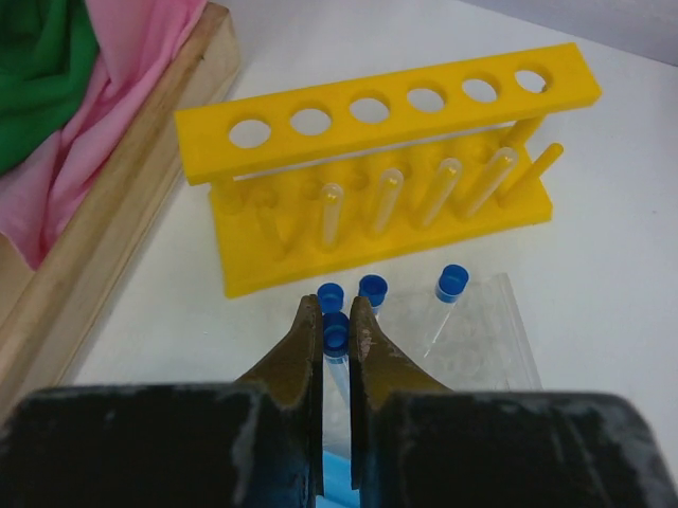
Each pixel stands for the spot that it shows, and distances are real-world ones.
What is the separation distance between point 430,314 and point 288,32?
0.260 metres

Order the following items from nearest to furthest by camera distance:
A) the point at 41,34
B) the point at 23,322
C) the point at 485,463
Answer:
the point at 485,463, the point at 23,322, the point at 41,34

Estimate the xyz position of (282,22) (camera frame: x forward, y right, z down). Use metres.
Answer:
(0.349, -0.054, -0.196)

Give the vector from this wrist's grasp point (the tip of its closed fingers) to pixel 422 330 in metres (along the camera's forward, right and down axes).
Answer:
(0.120, 0.052, 0.031)

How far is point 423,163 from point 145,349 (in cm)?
22.2

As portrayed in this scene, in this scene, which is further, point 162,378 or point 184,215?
point 184,215

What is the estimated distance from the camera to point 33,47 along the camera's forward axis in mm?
250

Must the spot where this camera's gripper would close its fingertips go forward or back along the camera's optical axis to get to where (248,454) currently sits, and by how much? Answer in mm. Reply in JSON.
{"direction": "back", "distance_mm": 108}

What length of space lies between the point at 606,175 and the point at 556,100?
0.132 m

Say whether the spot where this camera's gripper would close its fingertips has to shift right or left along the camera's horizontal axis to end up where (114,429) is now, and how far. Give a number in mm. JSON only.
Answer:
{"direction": "left", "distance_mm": 16}

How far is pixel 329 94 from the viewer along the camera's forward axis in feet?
0.710

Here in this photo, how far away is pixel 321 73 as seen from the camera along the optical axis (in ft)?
1.094

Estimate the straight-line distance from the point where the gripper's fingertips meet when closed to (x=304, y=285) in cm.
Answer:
12.7

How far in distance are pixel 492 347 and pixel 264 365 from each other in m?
0.216

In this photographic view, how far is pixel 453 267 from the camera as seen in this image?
199 millimetres

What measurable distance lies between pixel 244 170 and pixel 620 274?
0.875 ft

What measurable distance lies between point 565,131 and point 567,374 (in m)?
0.191

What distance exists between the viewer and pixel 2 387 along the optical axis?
0.651 ft

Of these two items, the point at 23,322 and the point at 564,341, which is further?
the point at 564,341

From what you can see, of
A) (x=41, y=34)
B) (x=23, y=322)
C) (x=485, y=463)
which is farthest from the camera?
(x=41, y=34)

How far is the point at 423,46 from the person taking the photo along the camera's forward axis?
0.351 metres

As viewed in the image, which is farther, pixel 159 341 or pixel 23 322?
pixel 159 341

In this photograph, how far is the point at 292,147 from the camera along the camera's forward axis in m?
0.204

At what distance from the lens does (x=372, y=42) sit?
13.69 inches

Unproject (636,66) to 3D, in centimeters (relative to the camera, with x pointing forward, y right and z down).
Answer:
(36.0, 25.6, -16.5)

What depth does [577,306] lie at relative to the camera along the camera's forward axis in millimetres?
281

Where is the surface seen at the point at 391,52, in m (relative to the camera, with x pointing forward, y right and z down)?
(0.346, 0.039, -0.169)
